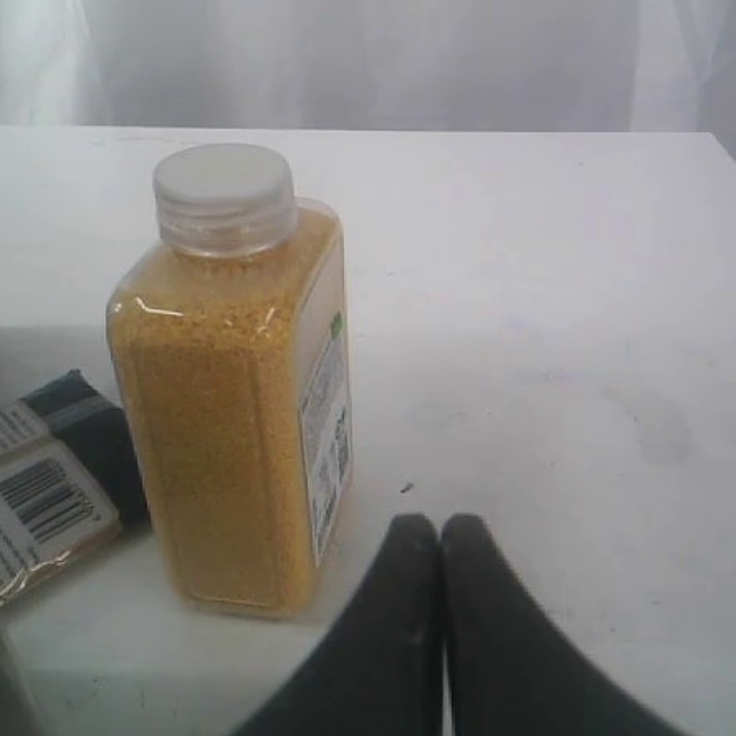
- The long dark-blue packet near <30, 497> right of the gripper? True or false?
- false
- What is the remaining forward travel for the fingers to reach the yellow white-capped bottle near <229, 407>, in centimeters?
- 12.3 cm
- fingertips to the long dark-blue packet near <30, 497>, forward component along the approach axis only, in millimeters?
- 185 mm
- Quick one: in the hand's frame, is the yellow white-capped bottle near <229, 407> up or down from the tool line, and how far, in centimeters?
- down by 2.4 cm
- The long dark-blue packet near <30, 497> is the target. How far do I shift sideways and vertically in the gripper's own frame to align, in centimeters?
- left by 15.4 cm and down by 8.9 cm
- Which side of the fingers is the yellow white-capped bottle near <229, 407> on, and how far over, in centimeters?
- left by 5.8 cm
